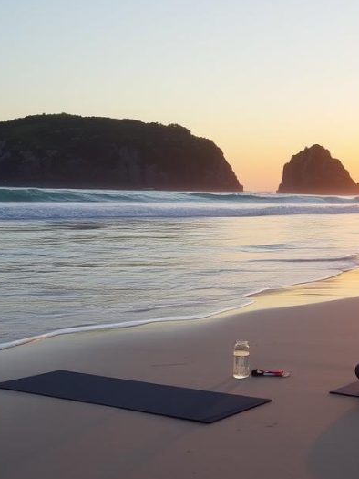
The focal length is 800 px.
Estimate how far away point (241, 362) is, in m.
6.922
